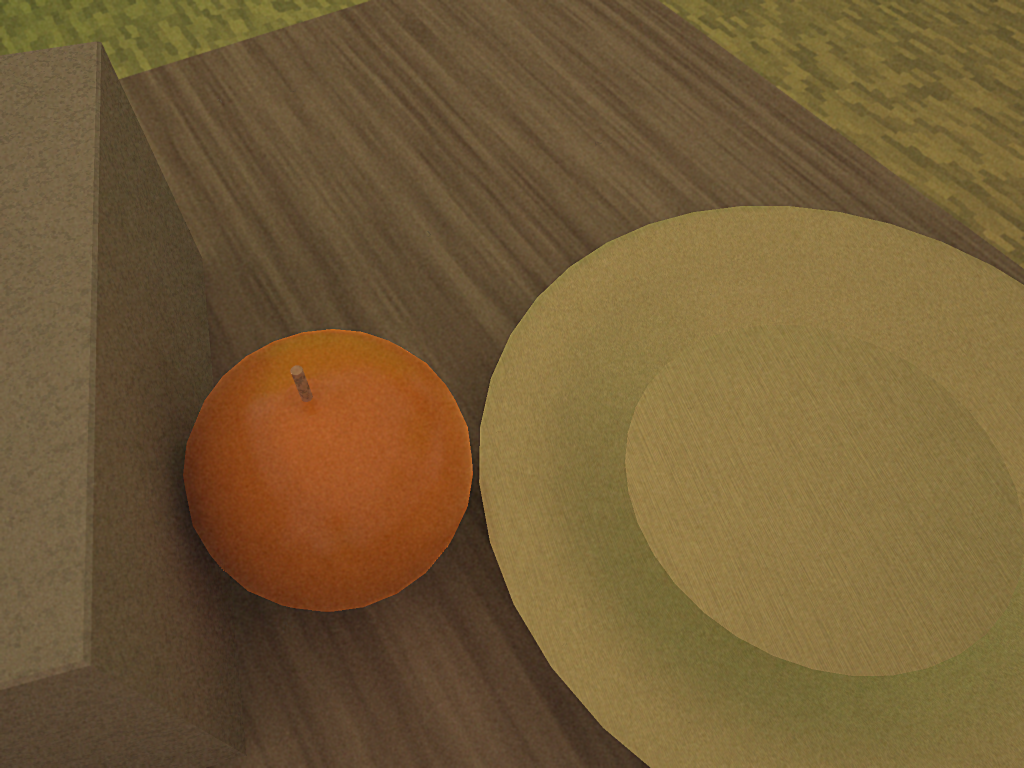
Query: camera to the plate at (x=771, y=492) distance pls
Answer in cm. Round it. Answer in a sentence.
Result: The plate at (x=771, y=492) has a depth from the camera of 22 centimetres.
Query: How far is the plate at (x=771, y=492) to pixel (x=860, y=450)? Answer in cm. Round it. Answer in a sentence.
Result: Going straight from the plate at (x=771, y=492) to pixel (x=860, y=450) covers 3 centimetres.
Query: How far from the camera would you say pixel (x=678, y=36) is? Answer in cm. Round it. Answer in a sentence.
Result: The camera sees pixel (x=678, y=36) at a depth of 36 centimetres.
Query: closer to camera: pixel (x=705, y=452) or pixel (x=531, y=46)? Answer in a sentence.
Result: Checking pixel (x=705, y=452) against pixel (x=531, y=46), the one with less depth is pixel (x=705, y=452).
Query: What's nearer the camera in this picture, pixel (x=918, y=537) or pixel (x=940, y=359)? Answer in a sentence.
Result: Out of pixel (x=918, y=537) and pixel (x=940, y=359), closest to the camera is pixel (x=918, y=537).
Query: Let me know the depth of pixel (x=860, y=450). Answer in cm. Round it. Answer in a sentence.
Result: The range from the camera to pixel (x=860, y=450) is 23 centimetres.
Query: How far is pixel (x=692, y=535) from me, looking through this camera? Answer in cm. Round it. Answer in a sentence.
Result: Seen from the camera, pixel (x=692, y=535) lies at a depth of 21 centimetres.
